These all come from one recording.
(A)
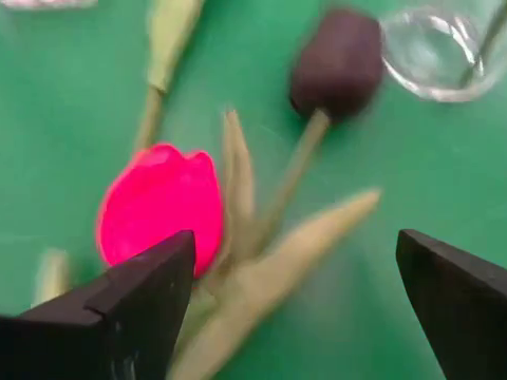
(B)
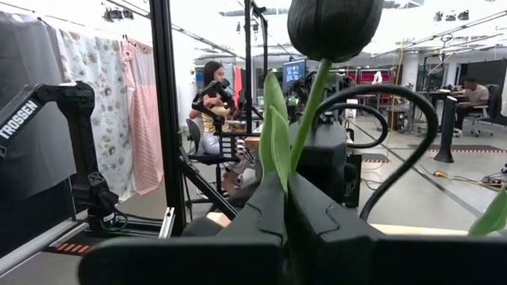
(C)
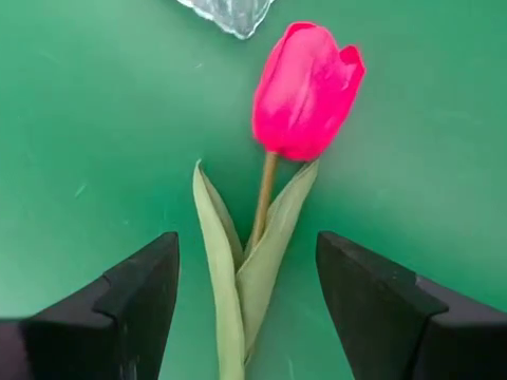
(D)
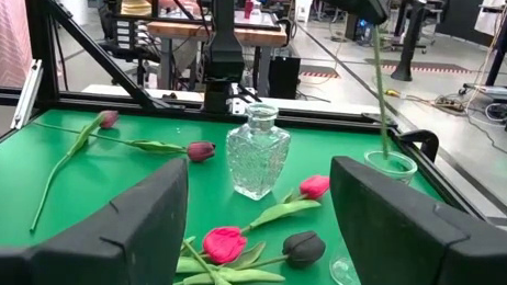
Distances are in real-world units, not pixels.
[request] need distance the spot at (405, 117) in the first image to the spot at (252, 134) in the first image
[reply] Roughly 6.9 cm.
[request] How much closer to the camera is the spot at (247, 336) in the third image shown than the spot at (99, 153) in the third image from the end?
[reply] 239.5 cm.
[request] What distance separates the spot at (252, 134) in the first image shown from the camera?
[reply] Roughly 14.4 cm.
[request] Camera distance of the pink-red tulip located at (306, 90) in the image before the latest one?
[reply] Roughly 11.5 cm.
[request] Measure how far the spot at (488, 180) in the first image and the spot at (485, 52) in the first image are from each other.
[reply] Roughly 6.7 cm.
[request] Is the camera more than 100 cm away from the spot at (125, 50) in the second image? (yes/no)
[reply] Yes.
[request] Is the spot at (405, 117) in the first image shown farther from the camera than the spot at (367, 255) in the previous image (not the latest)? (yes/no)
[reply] Yes.
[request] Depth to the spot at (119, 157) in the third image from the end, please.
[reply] Roughly 280.1 cm.
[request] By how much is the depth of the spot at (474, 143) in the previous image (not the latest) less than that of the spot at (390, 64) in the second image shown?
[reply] 496.5 cm.
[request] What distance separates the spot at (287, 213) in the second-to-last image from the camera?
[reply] Roughly 13.1 cm.
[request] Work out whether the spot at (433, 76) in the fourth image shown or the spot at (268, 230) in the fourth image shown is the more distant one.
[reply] The spot at (433, 76) in the fourth image shown.
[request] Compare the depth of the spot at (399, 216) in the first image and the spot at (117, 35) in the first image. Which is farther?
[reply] The spot at (117, 35) in the first image.
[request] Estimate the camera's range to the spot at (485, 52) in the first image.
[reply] Roughly 15.9 cm.
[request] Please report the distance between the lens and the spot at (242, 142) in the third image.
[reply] Roughly 14.0 cm.
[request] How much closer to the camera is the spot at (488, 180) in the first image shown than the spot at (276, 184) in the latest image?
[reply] 40.8 cm.
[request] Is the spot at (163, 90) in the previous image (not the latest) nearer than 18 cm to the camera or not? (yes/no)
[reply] Yes.
